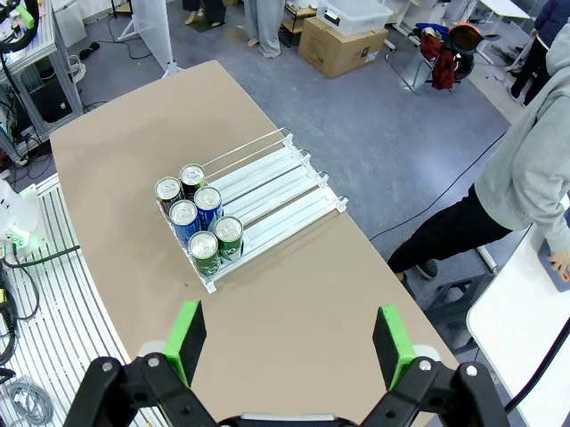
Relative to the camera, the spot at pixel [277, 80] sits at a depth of 2.18 metres.
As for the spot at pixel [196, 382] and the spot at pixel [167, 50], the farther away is the spot at pixel [167, 50].
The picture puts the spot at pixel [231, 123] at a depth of 0.85 metres.
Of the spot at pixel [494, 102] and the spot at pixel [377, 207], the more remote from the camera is the spot at pixel [494, 102].
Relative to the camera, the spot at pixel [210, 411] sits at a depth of 0.55 metres.
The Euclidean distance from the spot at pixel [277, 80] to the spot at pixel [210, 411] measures 2.15 metres.
